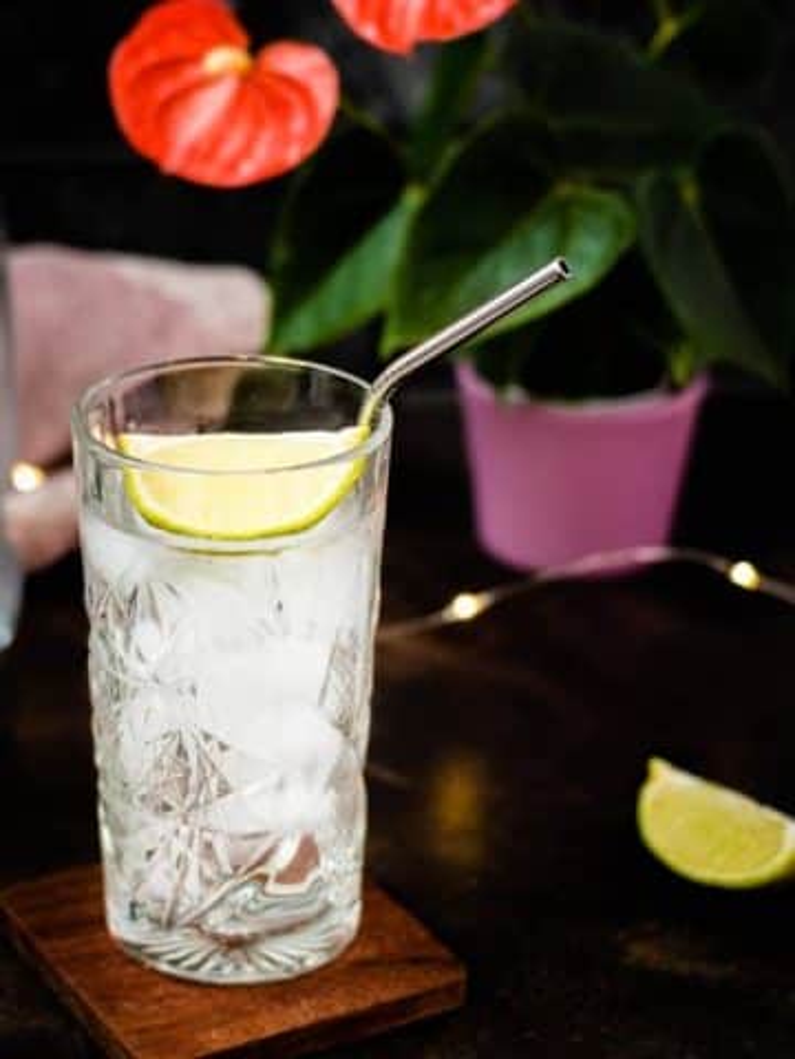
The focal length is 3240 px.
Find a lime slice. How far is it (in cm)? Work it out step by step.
Pixel: (241, 482)
Edges: (126, 488), (361, 473)
Span in the image = sqrt((361 - 126)**2 + (488 - 473)**2) = 235 px
Physical span ~ 5.9 cm
Distance from the camera = focal length * physical span / span in the image = 3240 * 5.9 / 235 = 81.3 cm
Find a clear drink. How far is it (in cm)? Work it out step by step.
Pixel: (230, 682)
Edges: (226, 360), (239, 978)
Span in the image = sqrt((239 - 226)**2 + (978 - 360)**2) = 618 px
Physical span ~ 16.4 cm
Distance from the camera = focal length * physical span / span in the image = 3240 * 16.4 / 618 = 86.0 cm
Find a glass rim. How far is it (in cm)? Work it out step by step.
Pixel: (219, 362)
Edges: (71, 413), (391, 415)
Span in the image = sqrt((391 - 71)**2 + (415 - 413)**2) = 320 px
Physical span ~ 8.3 cm
Distance from the camera = focal length * physical span / span in the image = 3240 * 8.3 / 320 = 84.0 cm
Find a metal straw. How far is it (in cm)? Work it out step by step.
Pixel: (462, 332)
Edges: (361, 413), (566, 263)
Span in the image = sqrt((566 - 361)**2 + (413 - 263)**2) = 254 px
Physical span ~ 6.5 cm
Distance from the camera = focal length * physical span / span in the image = 3240 * 6.5 / 254 = 82.9 cm
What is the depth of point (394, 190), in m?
1.120
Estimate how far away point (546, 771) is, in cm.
100.8
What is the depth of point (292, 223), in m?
1.104
